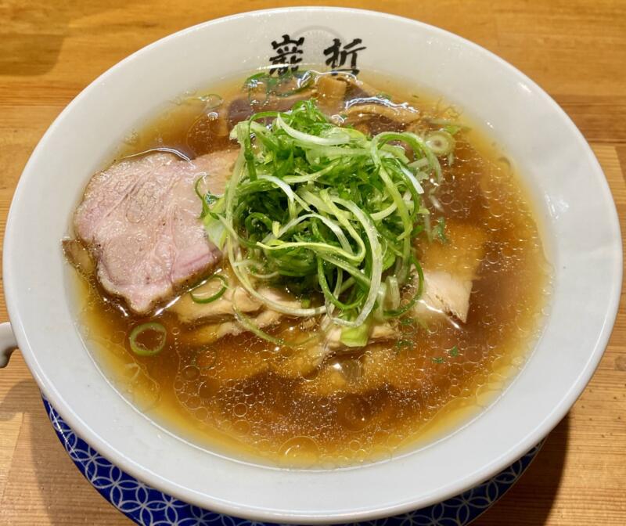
further back: point <211, 131> or the sliced scallion ring seen at <213, 296>: point <211, 131>
the chashu pork slice seen at <150, 225> range from camera: 28.8 cm
the shredded green onion seen at <325, 215> range from camera: 25.8 cm
lens-to-point <277, 416> distance: 26.4 cm
the shredded green onion seen at <325, 215> to the sliced scallion ring seen at <213, 296> straight line: 5.2 cm
depth reading for point <569, 255>: 27.0 cm
